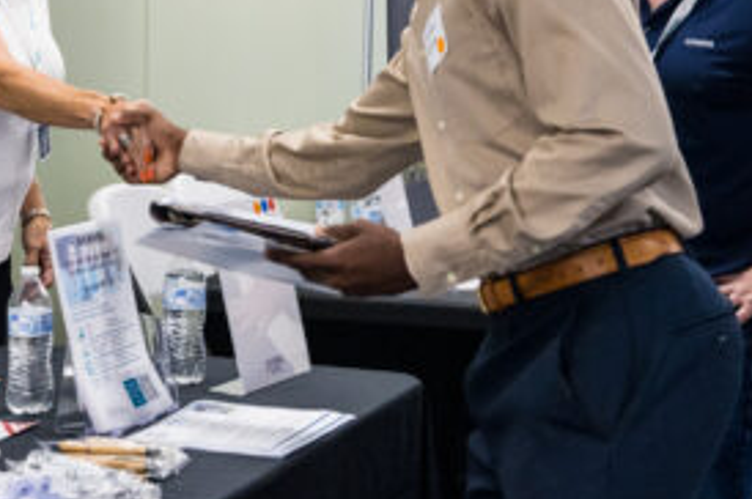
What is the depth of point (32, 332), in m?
2.148
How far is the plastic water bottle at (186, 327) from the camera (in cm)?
238.5
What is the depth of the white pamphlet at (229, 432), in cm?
209.8
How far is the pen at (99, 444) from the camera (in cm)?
191.3
